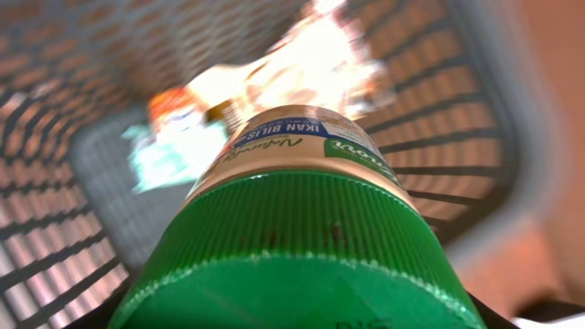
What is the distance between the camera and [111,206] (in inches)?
14.67

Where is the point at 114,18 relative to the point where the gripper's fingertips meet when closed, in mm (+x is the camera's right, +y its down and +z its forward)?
(-136, -146, 129)

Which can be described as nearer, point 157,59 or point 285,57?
point 157,59

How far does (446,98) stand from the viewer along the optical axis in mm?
283

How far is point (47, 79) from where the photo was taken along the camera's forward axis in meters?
0.25

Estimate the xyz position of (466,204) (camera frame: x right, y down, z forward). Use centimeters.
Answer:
(14.7, 3.3, 25.1)

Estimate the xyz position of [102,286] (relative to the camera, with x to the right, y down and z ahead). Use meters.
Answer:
(-0.200, 0.127, 0.309)

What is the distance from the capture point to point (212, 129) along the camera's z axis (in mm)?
375

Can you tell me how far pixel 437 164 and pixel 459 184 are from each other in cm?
3.8

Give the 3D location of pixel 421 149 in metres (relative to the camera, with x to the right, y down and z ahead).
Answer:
(0.144, -0.018, 0.334)

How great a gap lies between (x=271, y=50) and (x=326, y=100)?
99 millimetres

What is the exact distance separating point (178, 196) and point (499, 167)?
36.1 centimetres

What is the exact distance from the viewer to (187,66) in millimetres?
347

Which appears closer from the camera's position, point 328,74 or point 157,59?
point 157,59

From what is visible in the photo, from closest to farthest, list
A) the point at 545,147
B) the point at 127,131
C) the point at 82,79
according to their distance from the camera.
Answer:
1. the point at 545,147
2. the point at 82,79
3. the point at 127,131

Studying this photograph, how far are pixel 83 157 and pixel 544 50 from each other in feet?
2.42

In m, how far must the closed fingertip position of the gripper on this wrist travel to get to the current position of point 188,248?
0.05

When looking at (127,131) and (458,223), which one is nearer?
(458,223)

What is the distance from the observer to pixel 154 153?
1.203 feet

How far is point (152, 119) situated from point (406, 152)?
1.060 ft

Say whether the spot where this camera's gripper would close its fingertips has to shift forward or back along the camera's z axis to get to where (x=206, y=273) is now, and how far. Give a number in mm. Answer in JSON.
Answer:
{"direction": "back", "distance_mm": 46}

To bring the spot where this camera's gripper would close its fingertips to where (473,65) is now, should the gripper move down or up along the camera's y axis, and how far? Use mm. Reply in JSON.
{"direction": "up", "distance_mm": 118}

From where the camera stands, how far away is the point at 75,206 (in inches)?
13.02

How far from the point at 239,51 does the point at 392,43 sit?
0.18 m

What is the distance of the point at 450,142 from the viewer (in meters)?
0.30

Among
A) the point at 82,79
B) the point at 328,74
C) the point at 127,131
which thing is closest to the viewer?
the point at 82,79

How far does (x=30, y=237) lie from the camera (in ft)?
0.82
